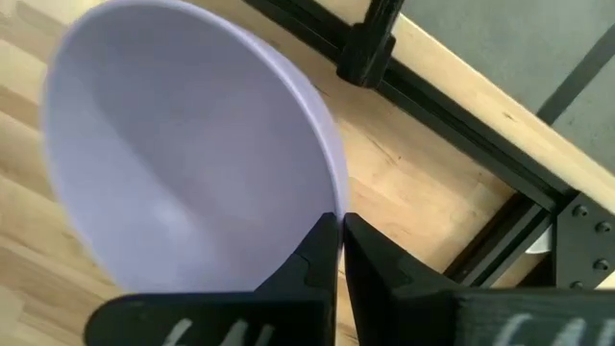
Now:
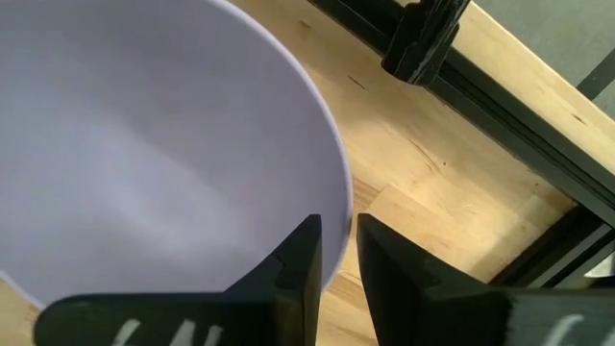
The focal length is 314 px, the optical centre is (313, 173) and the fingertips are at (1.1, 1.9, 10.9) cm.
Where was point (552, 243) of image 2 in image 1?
[497, 224]
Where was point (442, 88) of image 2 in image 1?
[388, 91]
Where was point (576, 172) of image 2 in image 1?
[510, 162]
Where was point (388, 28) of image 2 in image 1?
[339, 42]
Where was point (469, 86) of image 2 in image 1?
[410, 89]
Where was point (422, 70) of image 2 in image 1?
[368, 74]
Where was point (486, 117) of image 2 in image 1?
[429, 116]
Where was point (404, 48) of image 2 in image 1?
[351, 57]
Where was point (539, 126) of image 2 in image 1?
[473, 122]
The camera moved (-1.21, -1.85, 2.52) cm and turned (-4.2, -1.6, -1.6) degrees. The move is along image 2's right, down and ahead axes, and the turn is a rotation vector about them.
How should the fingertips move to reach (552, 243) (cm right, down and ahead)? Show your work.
In image 1: (497, 224)
Lens distortion: small
With the camera's turn undone = (497, 224) rotated by (4.2, 1.6, 1.6) degrees = (506, 207)
Disparity in x = 506 − 552 = -46 px
Pixels from centre = 506 − 313 = 193 px
Depth = (focal length × move right − pixels from centre × move ahead) ÷ disparity = (314 × (-1.21) − 193 × 2.52) ÷ (-46) = (-379.94 − 486.36) ÷ (-46) = -866.3 ÷ (-46) = 18.8 cm
Right of the camera = (x − centre x) × depth ÷ focal length = (552 − 313) × 18.8 ÷ 314 = 14.3 cm
Down from the camera = (y − centre y) × depth ÷ focal length = (243 − 173) × 18.8 ÷ 314 = 4.2 cm
From the fingertips = (right, down, depth) − fingertips = (14.3, 4.2, 18.8) − (1.1, 1.9, 10.9) = (13.2, 2.3, 7.9) cm
Between the fingers? no
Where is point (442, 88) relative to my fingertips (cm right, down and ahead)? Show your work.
In image 1: (388, 91)
Lens distortion: small
With the camera's turn undone = (388, 91) rotated by (4.2, 1.6, 1.6) degrees = (402, 68)
Disparity in x = 402 − 442 = -40 px
Pixels from centre = 402 − 313 = 89 px
Depth = (focal length × move right − pixels from centre × move ahead) ÷ disparity = (314 × (-1.21) − 89 × 2.52) ÷ (-40) = (-379.94 − 224.28) ÷ (-40) = -604.22 ÷ (-40) = 15.1 cm
Right of the camera = (x − centre x) × depth ÷ focal length = (442 − 313) × 15.1 ÷ 314 = 6.2 cm
Down from the camera = (y − centre y) × depth ÷ focal length = (88 − 173) × 15.1 ÷ 314 = -4.1 cm
From the fingertips = (right, down, depth) − fingertips = (6.2, -4.1, 15.1) − (1.1, 1.9, 10.9) = (5.1, -6.0, 4.2) cm
Between the fingers? no
